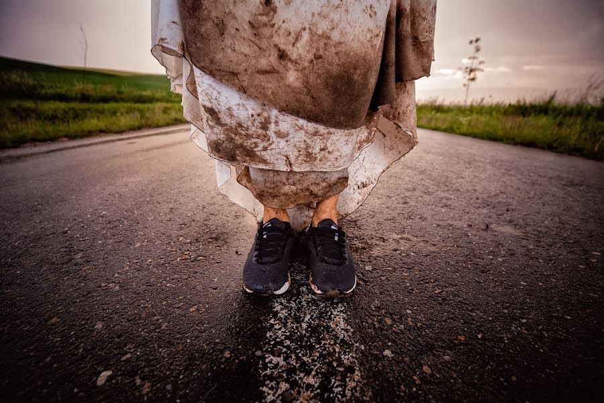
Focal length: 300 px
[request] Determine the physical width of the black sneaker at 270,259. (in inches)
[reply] about 3.7 inches
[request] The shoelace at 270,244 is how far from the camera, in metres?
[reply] about 0.692 metres
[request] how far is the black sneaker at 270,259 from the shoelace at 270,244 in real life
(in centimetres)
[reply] about 4.2 centimetres
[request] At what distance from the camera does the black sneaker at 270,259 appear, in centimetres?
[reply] about 66.2 centimetres
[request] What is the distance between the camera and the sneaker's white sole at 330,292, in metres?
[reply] about 0.617 metres
